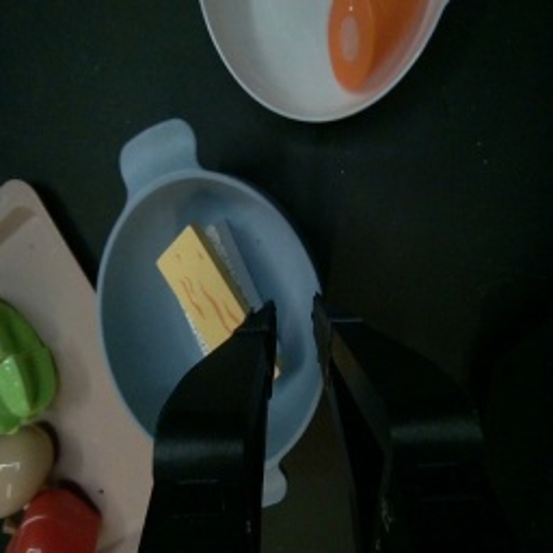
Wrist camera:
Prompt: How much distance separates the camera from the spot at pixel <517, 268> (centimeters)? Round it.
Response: About 19 cm from the camera.

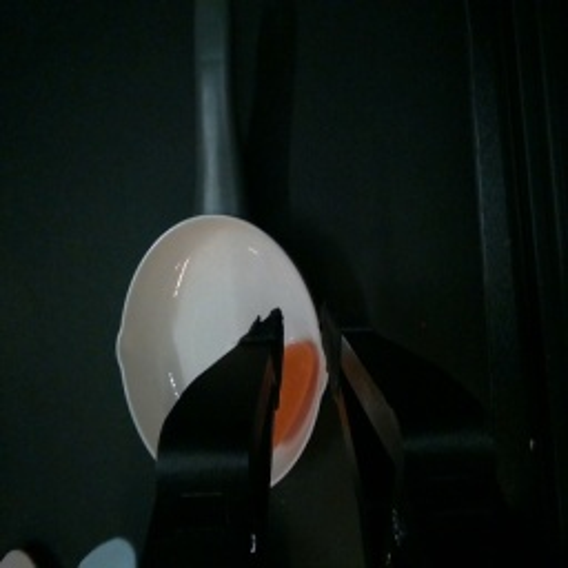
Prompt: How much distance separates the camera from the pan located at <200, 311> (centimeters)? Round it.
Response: About 20 cm from the camera.

